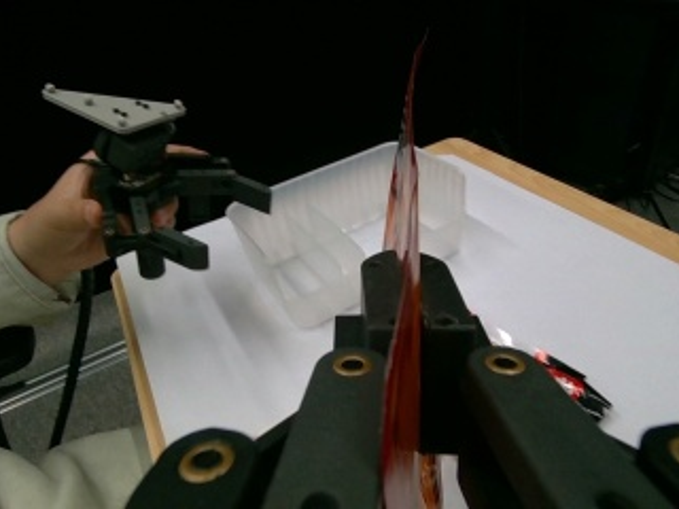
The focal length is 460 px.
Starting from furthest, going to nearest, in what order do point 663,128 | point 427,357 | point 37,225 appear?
point 663,128 > point 37,225 > point 427,357

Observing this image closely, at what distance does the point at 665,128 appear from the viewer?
1.465 metres

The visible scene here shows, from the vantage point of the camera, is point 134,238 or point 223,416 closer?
point 134,238

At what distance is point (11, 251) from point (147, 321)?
6.01 inches

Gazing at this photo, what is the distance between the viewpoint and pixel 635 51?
1389mm

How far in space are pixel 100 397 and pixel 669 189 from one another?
2097 millimetres

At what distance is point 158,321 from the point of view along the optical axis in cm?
50.2

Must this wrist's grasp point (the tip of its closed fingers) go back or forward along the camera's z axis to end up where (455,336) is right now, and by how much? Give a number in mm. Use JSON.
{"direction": "back", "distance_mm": 37}

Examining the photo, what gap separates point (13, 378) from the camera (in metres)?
1.430

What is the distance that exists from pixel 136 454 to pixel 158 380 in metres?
0.112

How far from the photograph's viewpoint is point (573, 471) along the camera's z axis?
4.8cm

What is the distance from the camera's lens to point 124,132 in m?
0.344

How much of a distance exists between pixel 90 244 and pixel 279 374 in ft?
0.646

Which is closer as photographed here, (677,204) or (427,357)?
(427,357)

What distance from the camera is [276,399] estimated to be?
1.308 ft

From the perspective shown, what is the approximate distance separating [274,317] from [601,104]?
1.538 meters

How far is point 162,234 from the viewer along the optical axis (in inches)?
12.97

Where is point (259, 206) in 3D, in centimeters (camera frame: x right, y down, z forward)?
(-6.9, -4.2, 40.9)

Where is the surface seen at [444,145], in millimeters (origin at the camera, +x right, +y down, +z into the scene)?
(180, -187, 781)

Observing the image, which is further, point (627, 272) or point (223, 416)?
point (627, 272)

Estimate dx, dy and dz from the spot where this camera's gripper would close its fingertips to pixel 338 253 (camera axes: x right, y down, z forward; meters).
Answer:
(-0.015, -0.008, 0.393)

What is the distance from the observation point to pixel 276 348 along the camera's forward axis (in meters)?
0.446

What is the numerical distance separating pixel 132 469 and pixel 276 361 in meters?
0.192

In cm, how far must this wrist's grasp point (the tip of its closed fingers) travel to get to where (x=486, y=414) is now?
5.3

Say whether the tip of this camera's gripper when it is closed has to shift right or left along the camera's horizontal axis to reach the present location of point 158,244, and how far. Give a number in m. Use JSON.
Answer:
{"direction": "left", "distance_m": 0.142}

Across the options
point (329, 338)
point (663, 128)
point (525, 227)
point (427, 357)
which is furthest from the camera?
point (663, 128)

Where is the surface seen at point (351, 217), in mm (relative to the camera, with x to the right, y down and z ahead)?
(15, -46, 575)
